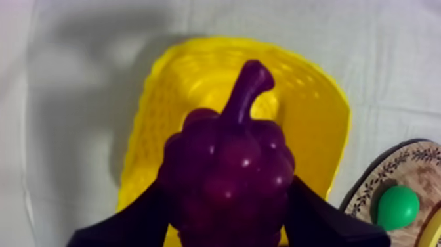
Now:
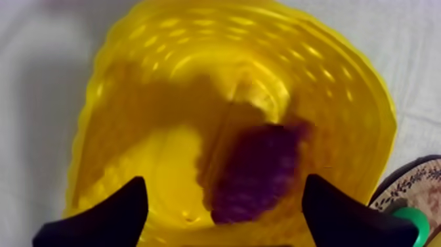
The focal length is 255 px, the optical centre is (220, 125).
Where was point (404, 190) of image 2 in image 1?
[391, 171]
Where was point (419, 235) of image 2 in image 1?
[409, 209]
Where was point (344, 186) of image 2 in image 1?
[320, 159]
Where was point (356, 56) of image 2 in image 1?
[309, 65]
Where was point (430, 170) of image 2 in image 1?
[414, 152]
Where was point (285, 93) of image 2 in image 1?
[274, 101]
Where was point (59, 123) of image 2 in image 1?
[103, 137]
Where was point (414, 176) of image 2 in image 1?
[398, 158]
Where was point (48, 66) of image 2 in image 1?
[92, 94]
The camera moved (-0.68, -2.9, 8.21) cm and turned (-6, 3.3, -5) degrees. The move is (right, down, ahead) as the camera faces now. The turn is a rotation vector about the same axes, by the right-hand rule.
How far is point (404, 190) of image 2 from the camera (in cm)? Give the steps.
In image 1: (391, 171)
Lens distortion: too large to triangulate
Depth ≈ 27.3 cm
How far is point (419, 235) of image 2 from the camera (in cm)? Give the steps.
In image 1: (409, 209)
Lens distortion: too large to triangulate
Depth ≈ 22.9 cm
